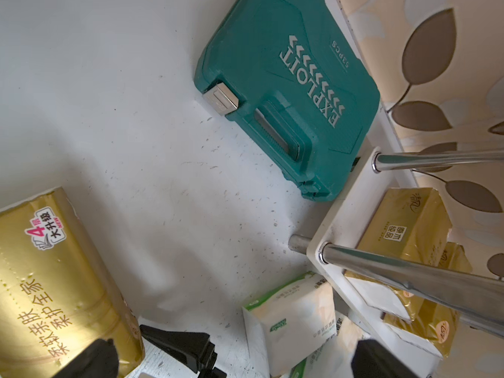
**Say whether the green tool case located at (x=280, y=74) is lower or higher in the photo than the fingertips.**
higher

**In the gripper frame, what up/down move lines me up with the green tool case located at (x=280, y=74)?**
up 8.7 cm

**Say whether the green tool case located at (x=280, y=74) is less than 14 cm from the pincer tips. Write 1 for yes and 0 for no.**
0

